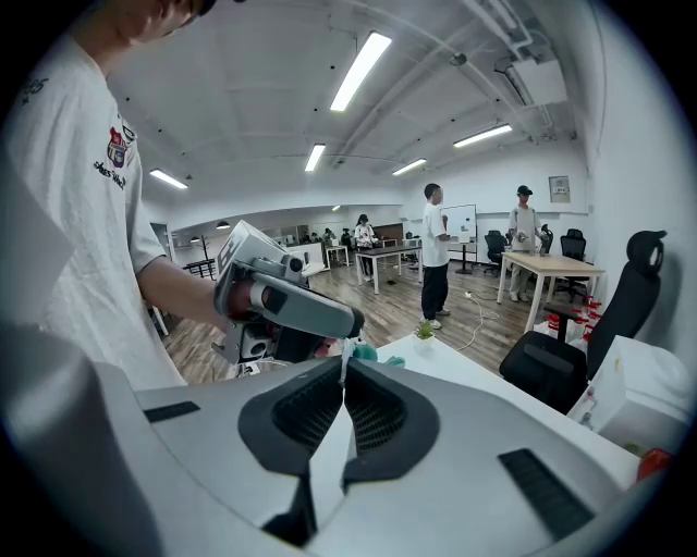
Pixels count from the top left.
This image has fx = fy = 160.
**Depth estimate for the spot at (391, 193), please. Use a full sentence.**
In this image, the depth of the spot at (391, 193) is roughly 5.658 metres.

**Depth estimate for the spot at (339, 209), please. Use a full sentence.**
In this image, the depth of the spot at (339, 209) is roughly 6.542 metres.

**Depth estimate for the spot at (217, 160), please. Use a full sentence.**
In this image, the depth of the spot at (217, 160) is roughly 3.280 metres.

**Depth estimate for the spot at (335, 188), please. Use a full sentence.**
In this image, the depth of the spot at (335, 188) is roughly 5.059 metres.

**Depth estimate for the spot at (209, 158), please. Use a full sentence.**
In this image, the depth of the spot at (209, 158) is roughly 3.072 metres.

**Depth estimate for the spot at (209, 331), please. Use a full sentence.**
In this image, the depth of the spot at (209, 331) is roughly 2.205 metres.

